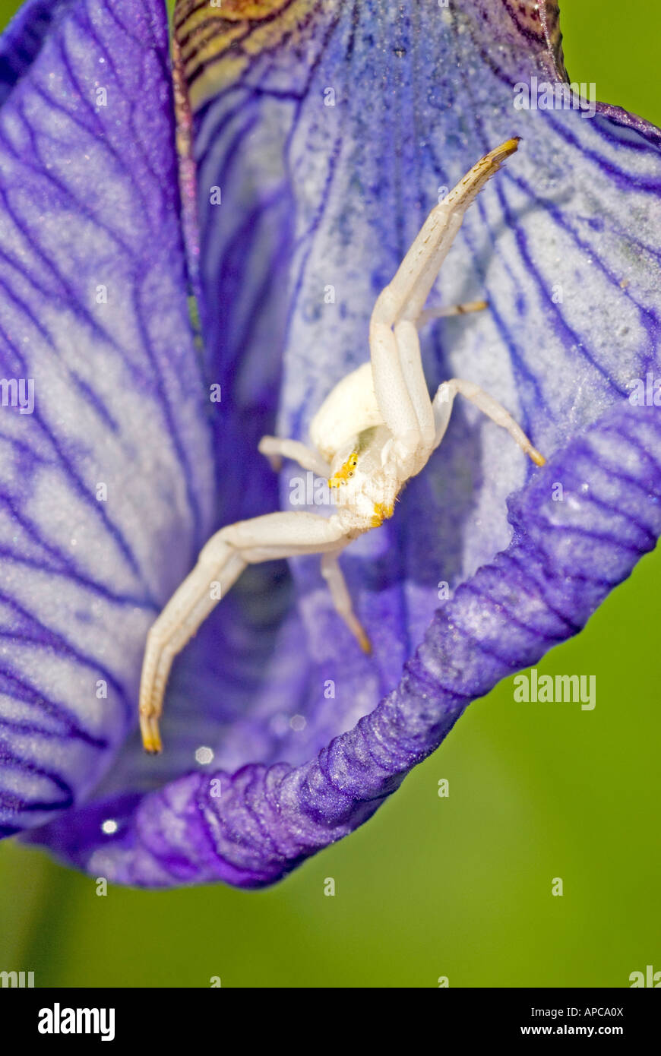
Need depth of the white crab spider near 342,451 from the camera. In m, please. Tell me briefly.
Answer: The white crab spider near 342,451 lies at roughly 0.054 m from the camera.
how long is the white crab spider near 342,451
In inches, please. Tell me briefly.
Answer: A ruler laid along the white crab spider near 342,451 would read about 0.8 in.
